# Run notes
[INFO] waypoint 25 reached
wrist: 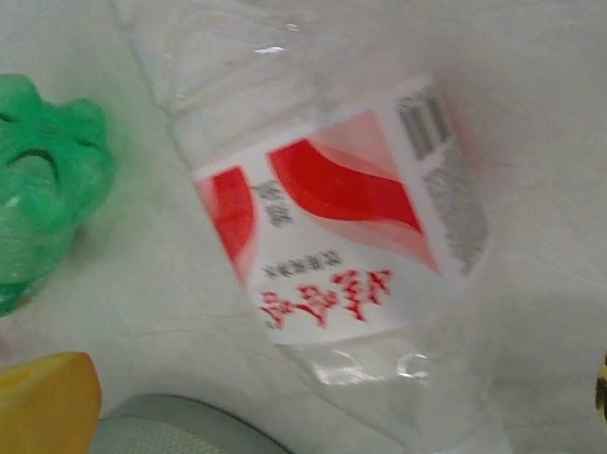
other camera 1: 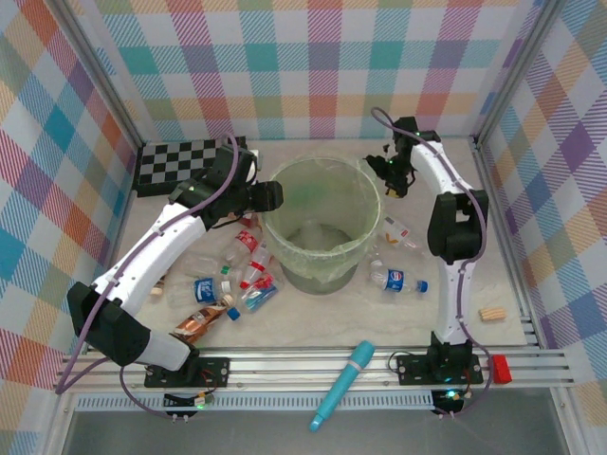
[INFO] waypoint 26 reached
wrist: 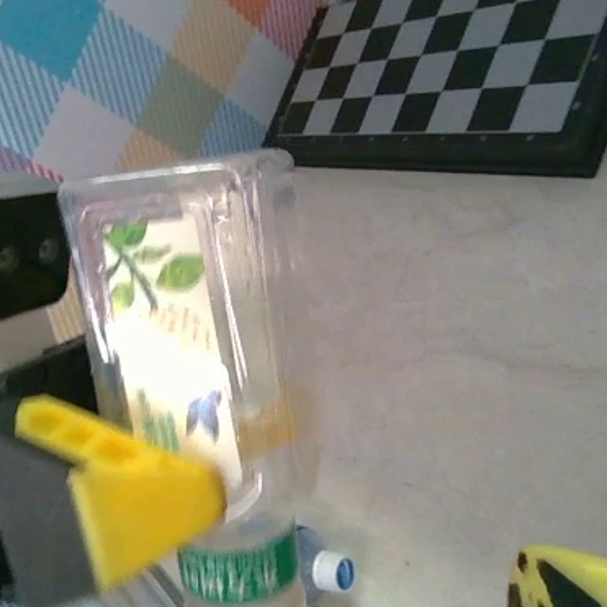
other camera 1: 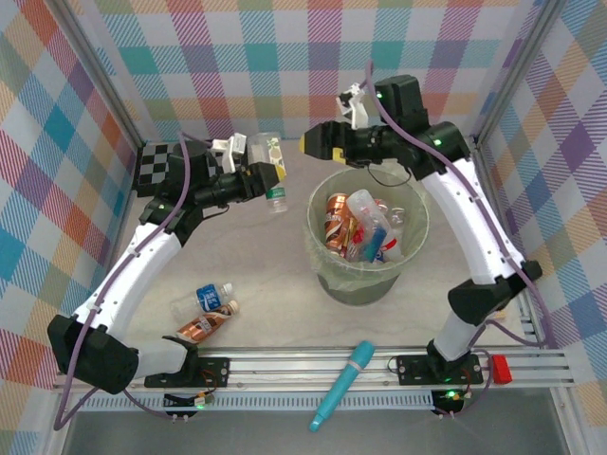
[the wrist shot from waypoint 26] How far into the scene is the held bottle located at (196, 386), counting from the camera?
6.5 in
